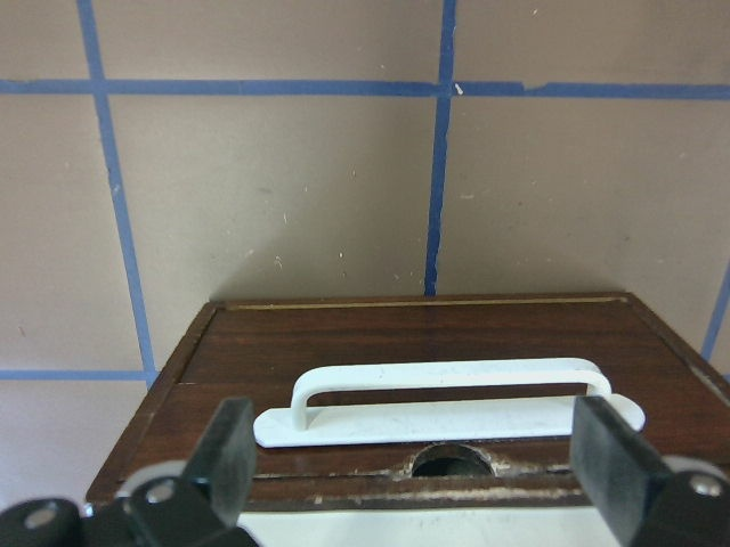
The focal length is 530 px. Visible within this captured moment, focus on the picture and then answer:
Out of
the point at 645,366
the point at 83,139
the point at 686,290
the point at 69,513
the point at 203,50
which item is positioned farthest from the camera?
the point at 686,290

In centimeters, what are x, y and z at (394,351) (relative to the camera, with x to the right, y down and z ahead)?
(1.3, 5.4, 36.0)

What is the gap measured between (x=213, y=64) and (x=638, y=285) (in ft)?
1.204

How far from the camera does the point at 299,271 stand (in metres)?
0.428

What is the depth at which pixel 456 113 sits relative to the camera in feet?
1.248

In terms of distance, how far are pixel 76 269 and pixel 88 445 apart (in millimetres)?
181

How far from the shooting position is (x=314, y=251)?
42.1 cm

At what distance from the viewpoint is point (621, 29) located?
1.176 feet

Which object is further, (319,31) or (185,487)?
(319,31)

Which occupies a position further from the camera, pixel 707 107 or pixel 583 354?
pixel 707 107

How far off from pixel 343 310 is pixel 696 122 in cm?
29.3

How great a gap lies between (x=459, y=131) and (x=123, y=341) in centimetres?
32.5

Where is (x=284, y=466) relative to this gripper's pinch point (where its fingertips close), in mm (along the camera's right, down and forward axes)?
(-55, 57, 103)

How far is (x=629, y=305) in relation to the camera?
41.6 cm

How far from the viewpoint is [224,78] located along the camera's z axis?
37.0 cm

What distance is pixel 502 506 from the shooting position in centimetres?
24.4

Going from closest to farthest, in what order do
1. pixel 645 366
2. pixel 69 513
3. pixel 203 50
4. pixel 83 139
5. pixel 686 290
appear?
pixel 69 513 < pixel 645 366 < pixel 203 50 < pixel 83 139 < pixel 686 290

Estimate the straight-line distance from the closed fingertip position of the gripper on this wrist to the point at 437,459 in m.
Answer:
0.131

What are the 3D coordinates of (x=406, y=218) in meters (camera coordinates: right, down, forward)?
(0.025, -0.042, 0.411)

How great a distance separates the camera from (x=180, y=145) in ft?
1.272

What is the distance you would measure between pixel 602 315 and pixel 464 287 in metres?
0.106

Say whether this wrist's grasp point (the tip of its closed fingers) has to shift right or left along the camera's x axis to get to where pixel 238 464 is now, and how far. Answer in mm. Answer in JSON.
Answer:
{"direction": "left", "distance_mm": 44}

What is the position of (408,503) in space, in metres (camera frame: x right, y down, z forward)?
(0.016, 0.106, 0.243)

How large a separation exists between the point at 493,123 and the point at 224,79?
0.192 m

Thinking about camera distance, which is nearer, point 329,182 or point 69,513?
point 69,513

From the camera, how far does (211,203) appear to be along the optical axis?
405 millimetres

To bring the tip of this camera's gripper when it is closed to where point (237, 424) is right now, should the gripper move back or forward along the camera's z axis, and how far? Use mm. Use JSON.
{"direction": "back", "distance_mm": 30}
